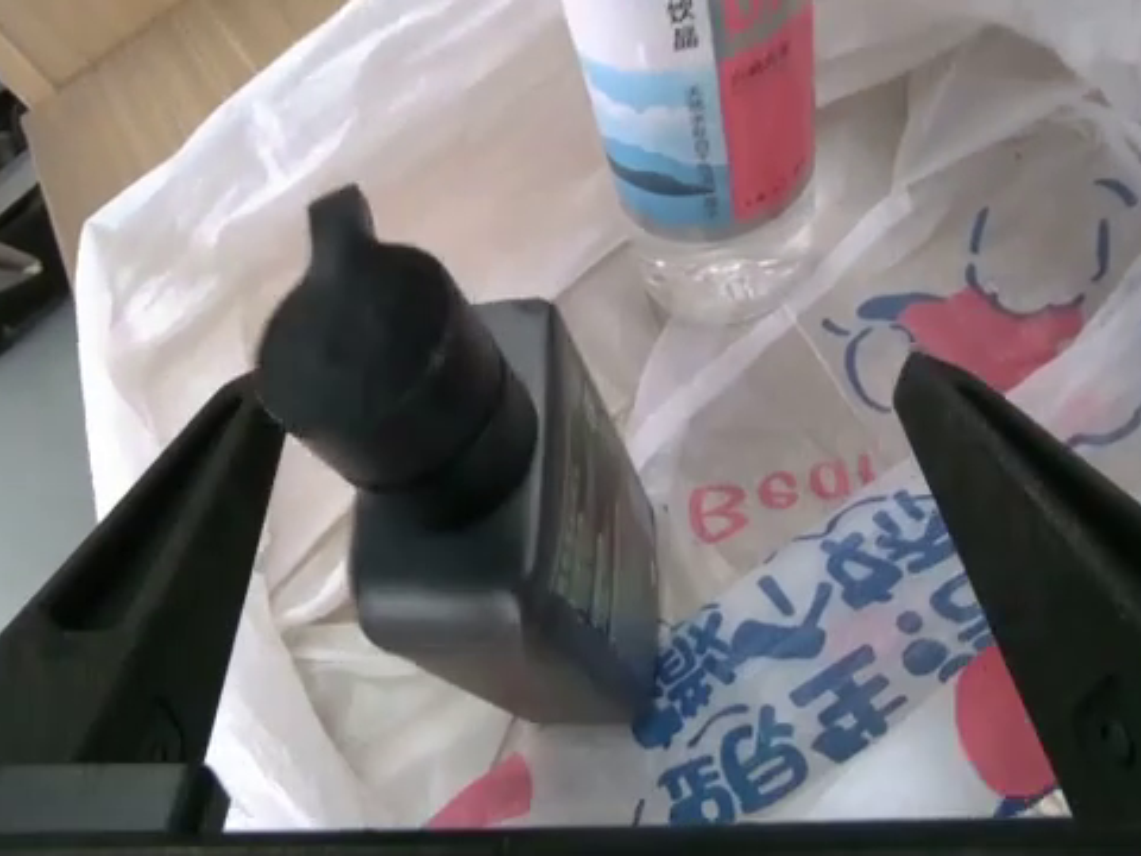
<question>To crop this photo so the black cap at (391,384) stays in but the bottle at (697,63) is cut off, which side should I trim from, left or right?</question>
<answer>right</answer>
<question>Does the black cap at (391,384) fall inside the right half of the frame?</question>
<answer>no</answer>
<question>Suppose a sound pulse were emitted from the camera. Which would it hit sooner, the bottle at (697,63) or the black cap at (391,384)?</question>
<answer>the black cap</answer>
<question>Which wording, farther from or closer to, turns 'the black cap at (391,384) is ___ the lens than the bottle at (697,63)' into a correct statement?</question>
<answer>closer to</answer>
